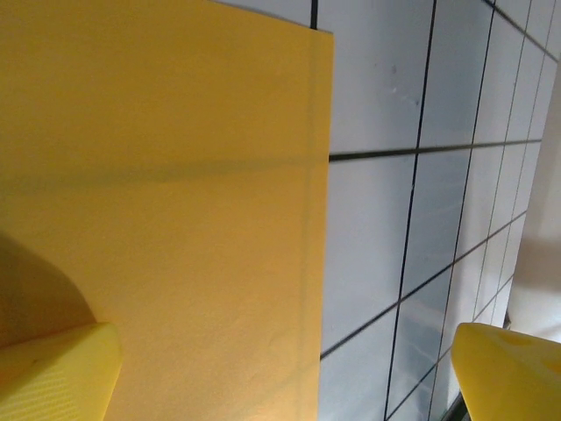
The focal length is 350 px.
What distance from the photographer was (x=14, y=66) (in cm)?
6.9

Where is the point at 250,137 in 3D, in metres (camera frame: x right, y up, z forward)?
(-0.010, 0.025, 0.116)

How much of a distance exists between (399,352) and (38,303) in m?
0.24

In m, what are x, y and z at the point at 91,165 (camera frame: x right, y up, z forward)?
(-0.045, 0.011, 0.083)

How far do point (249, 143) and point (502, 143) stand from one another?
0.32 m

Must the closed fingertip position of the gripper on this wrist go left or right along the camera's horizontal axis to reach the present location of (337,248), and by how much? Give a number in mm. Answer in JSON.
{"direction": "right", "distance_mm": 27}

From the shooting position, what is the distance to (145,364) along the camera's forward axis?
10.5cm

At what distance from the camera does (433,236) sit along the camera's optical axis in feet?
0.83

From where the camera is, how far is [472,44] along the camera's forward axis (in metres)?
0.23

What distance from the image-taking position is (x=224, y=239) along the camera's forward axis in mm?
117

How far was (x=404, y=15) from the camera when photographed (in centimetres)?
16.8

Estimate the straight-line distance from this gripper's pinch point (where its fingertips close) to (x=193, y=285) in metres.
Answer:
0.04

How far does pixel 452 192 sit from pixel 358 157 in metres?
0.14

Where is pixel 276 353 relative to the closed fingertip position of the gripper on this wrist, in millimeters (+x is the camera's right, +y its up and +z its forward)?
(-2, -27, 55)

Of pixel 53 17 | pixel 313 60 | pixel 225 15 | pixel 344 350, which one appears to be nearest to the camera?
pixel 53 17

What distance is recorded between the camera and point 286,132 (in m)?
0.13

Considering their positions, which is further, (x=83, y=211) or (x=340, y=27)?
(x=340, y=27)

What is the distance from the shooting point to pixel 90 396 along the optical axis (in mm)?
81

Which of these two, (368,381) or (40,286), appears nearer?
(40,286)

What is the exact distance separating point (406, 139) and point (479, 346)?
0.14 meters

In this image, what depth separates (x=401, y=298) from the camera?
233mm

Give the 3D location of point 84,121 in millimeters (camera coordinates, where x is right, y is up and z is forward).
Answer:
(-45, 21, 80)

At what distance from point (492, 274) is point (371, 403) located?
0.903ft

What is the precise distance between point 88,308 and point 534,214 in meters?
0.64

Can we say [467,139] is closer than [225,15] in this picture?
No

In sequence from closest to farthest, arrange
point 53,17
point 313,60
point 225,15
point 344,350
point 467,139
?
point 53,17 → point 225,15 → point 313,60 → point 344,350 → point 467,139

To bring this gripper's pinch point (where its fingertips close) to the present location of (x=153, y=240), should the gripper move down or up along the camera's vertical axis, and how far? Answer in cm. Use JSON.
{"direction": "up", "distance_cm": 2.6}
